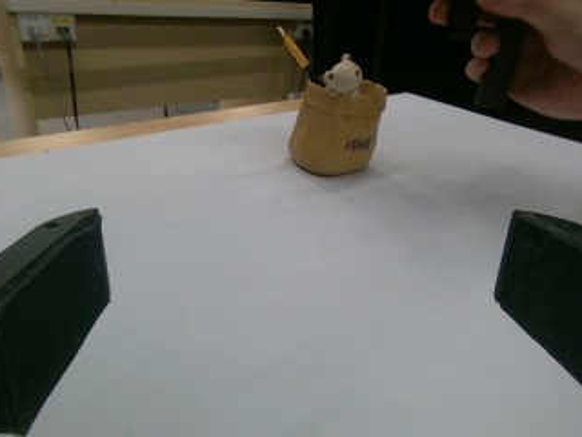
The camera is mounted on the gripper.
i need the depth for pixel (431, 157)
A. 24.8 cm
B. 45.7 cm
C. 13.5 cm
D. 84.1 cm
B
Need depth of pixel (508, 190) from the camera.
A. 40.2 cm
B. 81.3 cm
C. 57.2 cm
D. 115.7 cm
A
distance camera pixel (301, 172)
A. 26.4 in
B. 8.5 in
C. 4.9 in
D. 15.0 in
D
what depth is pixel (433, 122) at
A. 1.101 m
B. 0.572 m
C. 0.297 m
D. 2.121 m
B
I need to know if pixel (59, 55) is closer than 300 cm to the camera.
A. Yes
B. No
A
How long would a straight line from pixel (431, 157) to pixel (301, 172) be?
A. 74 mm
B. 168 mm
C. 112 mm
B
